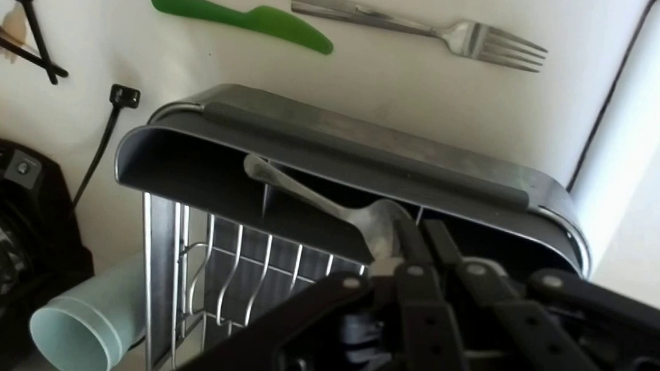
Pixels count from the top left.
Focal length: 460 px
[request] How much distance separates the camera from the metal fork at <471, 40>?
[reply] Approximately 35.8cm.
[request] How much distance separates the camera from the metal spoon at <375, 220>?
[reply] Approximately 19.0cm.
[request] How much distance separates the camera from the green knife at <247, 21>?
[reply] Approximately 40.7cm.
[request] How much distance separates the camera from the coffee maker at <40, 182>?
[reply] Approximately 52.8cm.
